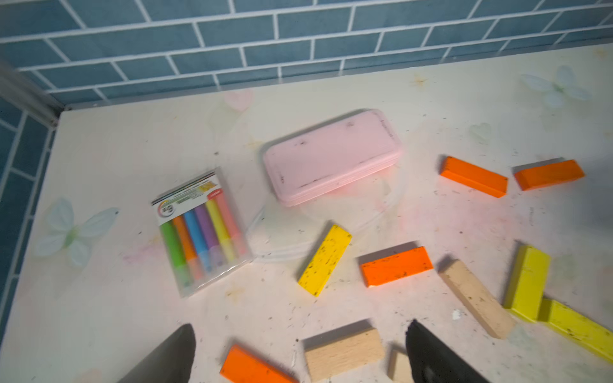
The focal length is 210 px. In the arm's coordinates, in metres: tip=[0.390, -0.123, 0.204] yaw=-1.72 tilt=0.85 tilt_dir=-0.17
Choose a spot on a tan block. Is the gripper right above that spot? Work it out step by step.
Tan block: pixel (343, 353)
Where the gripper would land: (296, 307)
Gap right in the picture ~ 0.053 m
Gap up in the picture ~ -0.045 m
Picture right, in the arm's axes = (cos(yaw), sin(yaw)) = (cos(-1.72), sin(-1.72)) = (-0.149, -0.989)
Picture up, in the arm's axes = (-sin(yaw), cos(yaw)) = (0.989, -0.149)
Move = gap right * picture right + gap up * picture up = 0.053 * (-0.149, -0.989) + (-0.045) * (0.989, -0.149) = (-0.052, -0.046) m
Target = tip + move = (0.390, -0.123) + (-0.052, -0.046) = (0.338, -0.169) m
Length of the move = sqrt((-0.052)**2 + (-0.046)**2) = 0.069 m
Lined up (within 0.02 m)? 0.069 >= 0.02, so no
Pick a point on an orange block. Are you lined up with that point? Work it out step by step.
Orange block: pixel (252, 368)
Where the gripper would land: (296, 307)
Gap right in the picture ~ -0.049 m
Gap up in the picture ~ -0.058 m
Picture right, in the arm's axes = (cos(yaw), sin(yaw)) = (cos(-1.72), sin(-1.72)) = (-0.149, -0.989)
Picture up, in the arm's axes = (-sin(yaw), cos(yaw)) = (0.989, -0.149)
Move = gap right * picture right + gap up * picture up = -0.049 * (-0.149, -0.989) + (-0.058) * (0.989, -0.149) = (-0.050, 0.057) m
Target = tip + move = (0.390, -0.123) + (-0.050, 0.057) = (0.340, -0.066) m
Length of the move = sqrt((-0.050)**2 + 0.057**2) = 0.076 m
Lined up (within 0.02 m)? 0.076 >= 0.02, so no
